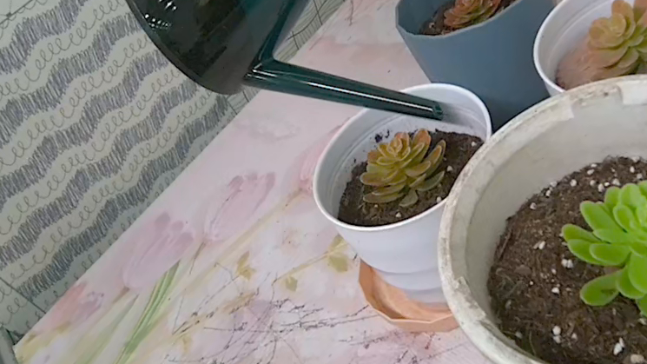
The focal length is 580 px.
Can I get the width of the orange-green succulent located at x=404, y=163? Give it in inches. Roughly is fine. 2
